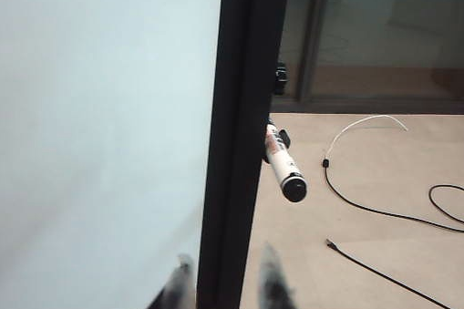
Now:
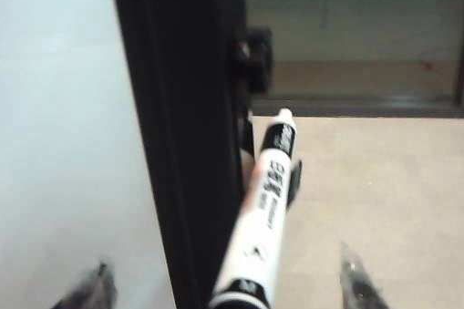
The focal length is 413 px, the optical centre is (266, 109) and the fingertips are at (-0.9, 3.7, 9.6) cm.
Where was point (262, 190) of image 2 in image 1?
[277, 142]
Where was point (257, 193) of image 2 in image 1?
[276, 143]
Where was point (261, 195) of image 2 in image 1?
[278, 144]
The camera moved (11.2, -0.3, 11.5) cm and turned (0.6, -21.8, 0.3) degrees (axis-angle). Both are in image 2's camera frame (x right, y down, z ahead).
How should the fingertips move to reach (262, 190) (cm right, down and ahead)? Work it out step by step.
Same point in image 1: (277, 142)
Lens distortion: small
Without the rotation = (277, 142) rotated by (-0.6, 21.8, -0.3) degrees = (444, 149)
Parallax in x = 444 - 262 = 182 px
Pixels from centre = 444 - 266 = 178 px
Depth = (focal length · move right - pixels from centre · move ahead) / parallax = (413 · 11.2 - 178 · 11.5) / 182 = (4625.6 - 2047) / 182 = 2578.6 / 182 = 14.2 cm
Right of the camera = (x - centre x) · depth / focal length = (262 - 266) · 14.2 / 413 = -0.1 cm
Down from the camera = (y - centre y) · depth / focal length = (190 - 109) · 14.2 / 413 = 2.8 cm
Offset = (right, down, depth) - fingertips = (-0.1, 2.8, 14.2) - (-0.9, 3.7, 9.6) = (0.8, -0.9, 4.6) cm
Would closing now pinch that exact spot? no
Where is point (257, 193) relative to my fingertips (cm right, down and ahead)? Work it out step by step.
Same point in image 1: (276, 143)
Lens distortion: small
Without the rotation = (276, 143) rotated by (-0.6, 21.8, -0.3) degrees = (443, 150)
Parallax in x = 443 - 257 = 186 px
Pixels from centre = 443 - 266 = 177 px
Depth = (focal length · move right - pixels from centre · move ahead) / parallax = (413 · 11.2 - 177 · 11.5) / 186 = (4625.6 - 2035.5) / 186 = 2590.1 / 186 = 13.9 cm
Right of the camera = (x - centre x) · depth / focal length = (257 - 266) · 13.9 / 413 = -0.3 cm
Down from the camera = (y - centre y) · depth / focal length = (193 - 109) · 13.9 / 413 = 2.8 cm
Offset = (right, down, depth) - fingertips = (-0.3, 2.8, 13.9) - (-0.9, 3.7, 9.6) = (0.6, -0.9, 4.3) cm
Would closing now pinch that exact spot? no
